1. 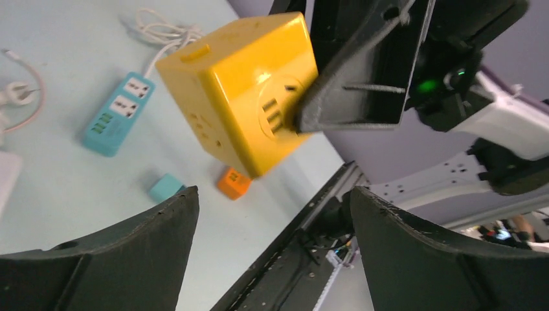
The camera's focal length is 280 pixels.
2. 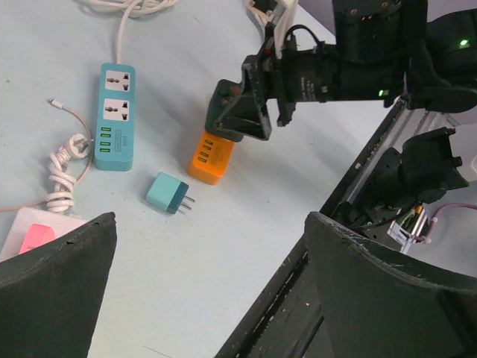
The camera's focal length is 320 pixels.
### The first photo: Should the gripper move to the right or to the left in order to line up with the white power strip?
left

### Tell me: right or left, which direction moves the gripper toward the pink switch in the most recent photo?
left

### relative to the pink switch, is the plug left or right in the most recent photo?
right

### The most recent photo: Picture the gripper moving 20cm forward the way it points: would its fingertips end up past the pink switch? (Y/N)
Y

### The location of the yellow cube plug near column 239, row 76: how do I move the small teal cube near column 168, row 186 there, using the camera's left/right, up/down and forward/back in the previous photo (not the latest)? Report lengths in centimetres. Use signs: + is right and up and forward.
+15.4, +7.9, -32.5

